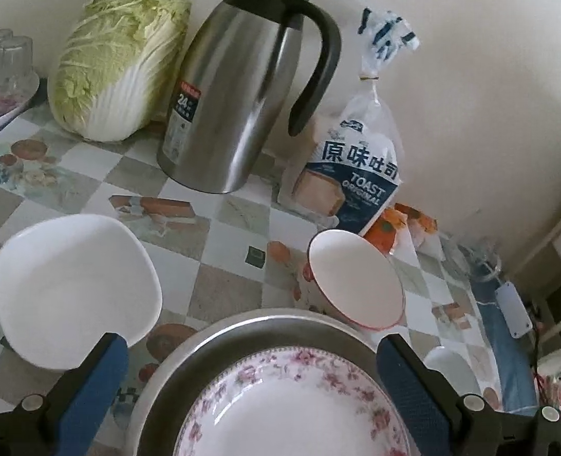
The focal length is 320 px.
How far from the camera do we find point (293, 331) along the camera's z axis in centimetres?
21.8

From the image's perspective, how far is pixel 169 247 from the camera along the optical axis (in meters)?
0.293

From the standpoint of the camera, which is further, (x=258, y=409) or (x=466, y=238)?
(x=466, y=238)

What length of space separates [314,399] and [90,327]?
0.593 ft

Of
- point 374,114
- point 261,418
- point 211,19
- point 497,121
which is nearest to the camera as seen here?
point 261,418

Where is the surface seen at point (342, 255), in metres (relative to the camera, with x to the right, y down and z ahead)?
(0.066, 0.029, 0.326)

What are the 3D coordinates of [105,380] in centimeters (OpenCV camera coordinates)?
(-5.4, 4.7, 7.9)

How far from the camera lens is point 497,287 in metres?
0.580

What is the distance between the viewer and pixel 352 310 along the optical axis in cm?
25.7

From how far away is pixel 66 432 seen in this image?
5.3 centimetres

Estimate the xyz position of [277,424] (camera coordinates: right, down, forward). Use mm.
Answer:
(1, 136, 189)

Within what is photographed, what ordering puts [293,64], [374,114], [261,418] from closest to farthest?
1. [261,418]
2. [293,64]
3. [374,114]

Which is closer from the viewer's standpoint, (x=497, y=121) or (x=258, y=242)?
(x=258, y=242)

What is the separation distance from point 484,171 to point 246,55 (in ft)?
1.618

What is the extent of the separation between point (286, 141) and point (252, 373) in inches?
15.37

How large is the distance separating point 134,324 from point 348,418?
0.174m

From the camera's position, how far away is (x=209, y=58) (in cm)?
28.5

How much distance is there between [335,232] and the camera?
1.054ft

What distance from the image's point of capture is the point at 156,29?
0.258 m

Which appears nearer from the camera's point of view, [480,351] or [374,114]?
[374,114]

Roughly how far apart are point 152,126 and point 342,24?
317 mm

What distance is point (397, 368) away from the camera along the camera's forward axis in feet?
0.308

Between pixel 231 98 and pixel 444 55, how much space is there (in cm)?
34.9
